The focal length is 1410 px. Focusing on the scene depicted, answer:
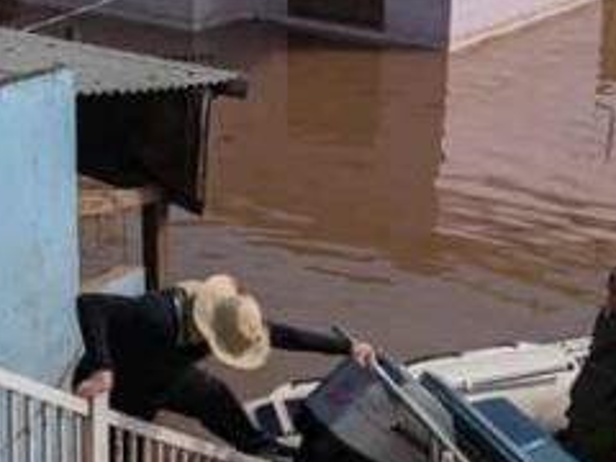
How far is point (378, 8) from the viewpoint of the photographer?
16095mm

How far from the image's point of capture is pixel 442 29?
51.1 feet

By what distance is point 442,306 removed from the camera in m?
9.51

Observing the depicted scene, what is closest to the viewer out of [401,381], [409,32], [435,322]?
[401,381]

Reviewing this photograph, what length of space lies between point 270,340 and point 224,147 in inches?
286

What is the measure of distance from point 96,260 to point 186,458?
377 cm

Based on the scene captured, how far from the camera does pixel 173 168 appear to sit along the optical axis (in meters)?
7.62

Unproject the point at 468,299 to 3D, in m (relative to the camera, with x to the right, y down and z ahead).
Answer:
(1.09, 0.46, 9.64)

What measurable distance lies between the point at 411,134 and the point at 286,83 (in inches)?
79.0

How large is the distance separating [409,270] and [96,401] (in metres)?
6.00

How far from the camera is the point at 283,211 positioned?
11029mm

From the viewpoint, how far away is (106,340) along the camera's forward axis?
5.00 metres

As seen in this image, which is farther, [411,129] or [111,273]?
[411,129]

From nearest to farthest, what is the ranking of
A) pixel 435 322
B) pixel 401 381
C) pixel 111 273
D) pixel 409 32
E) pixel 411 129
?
1. pixel 401 381
2. pixel 111 273
3. pixel 435 322
4. pixel 411 129
5. pixel 409 32

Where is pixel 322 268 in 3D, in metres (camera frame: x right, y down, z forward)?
(0.10, 0.26, 10.01)

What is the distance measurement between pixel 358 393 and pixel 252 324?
551mm

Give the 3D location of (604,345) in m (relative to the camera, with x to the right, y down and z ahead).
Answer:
(1.31, 0.50, 6.25)

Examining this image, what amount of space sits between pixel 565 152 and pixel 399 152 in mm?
1503

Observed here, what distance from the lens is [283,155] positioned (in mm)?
12324

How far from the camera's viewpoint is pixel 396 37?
1595 cm

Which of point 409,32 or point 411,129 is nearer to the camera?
point 411,129

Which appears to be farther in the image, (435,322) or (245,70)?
(245,70)

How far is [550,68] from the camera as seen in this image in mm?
15299
